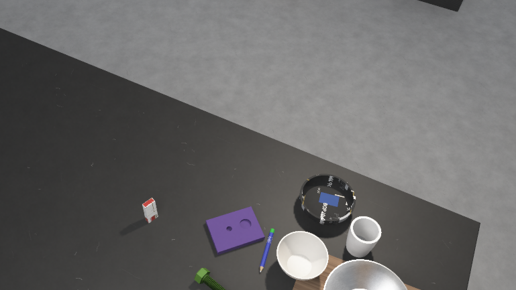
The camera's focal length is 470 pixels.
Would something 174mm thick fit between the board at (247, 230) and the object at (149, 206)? no
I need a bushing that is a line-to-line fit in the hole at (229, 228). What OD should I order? 11mm
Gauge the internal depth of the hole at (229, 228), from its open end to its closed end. 7mm
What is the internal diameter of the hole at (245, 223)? 22mm
